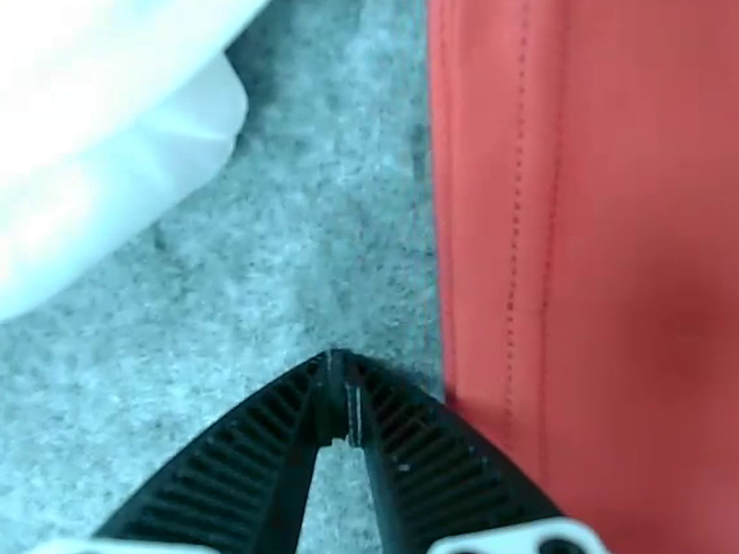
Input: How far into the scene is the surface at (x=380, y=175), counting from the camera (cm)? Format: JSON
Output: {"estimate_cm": 10.8}
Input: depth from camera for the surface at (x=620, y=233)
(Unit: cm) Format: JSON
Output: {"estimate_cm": 10.7}
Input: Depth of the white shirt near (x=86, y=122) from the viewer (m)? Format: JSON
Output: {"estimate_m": 0.070}
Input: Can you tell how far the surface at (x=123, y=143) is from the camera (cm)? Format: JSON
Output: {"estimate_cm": 7.5}
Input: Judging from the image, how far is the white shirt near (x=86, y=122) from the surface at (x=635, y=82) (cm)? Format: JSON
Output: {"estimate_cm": 8.4}
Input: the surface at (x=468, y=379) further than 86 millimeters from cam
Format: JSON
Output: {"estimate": true}
